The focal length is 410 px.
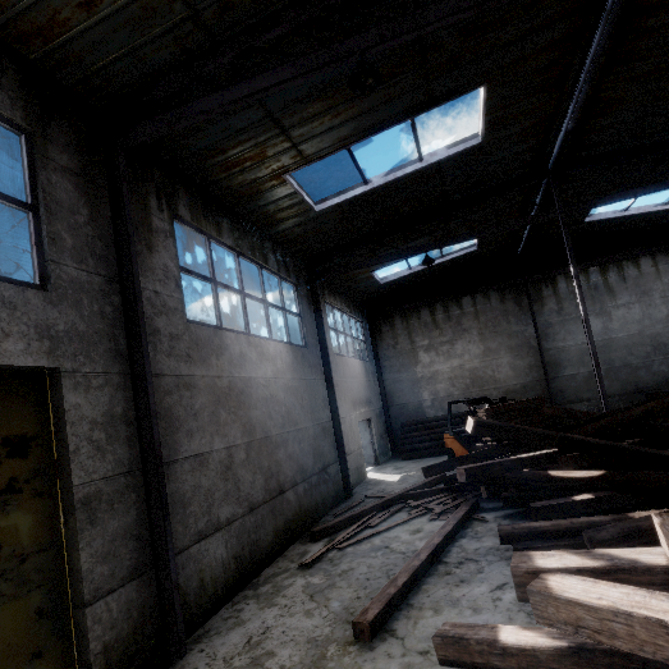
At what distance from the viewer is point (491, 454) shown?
9.03 meters

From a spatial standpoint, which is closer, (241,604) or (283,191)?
(241,604)

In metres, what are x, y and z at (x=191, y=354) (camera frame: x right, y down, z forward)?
(-2.47, 0.38, 7.34)

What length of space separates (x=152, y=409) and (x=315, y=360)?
7.44m

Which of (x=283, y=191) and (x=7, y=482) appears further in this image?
(x=283, y=191)

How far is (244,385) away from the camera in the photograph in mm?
8751

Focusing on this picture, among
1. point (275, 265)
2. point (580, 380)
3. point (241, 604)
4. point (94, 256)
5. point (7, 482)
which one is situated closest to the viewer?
point (7, 482)

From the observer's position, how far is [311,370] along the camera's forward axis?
12526mm

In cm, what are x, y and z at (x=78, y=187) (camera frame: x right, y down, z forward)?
(-343, -196, 598)

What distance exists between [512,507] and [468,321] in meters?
12.5

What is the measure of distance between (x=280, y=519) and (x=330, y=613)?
3397 mm

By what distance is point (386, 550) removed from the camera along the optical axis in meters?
7.57

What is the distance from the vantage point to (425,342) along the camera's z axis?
20.6m

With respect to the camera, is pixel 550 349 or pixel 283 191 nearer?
pixel 283 191

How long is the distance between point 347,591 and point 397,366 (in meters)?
15.3

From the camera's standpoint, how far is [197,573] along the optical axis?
6.20m

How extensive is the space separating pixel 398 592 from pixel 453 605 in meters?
0.76

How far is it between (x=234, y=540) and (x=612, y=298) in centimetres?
1895

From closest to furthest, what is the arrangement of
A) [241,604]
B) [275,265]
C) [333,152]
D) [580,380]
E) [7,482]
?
[7,482], [241,604], [333,152], [275,265], [580,380]

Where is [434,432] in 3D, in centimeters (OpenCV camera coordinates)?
(460, 453, 1812)

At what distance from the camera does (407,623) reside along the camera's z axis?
494 centimetres

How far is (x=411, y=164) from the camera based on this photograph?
1037 centimetres

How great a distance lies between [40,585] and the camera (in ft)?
14.5
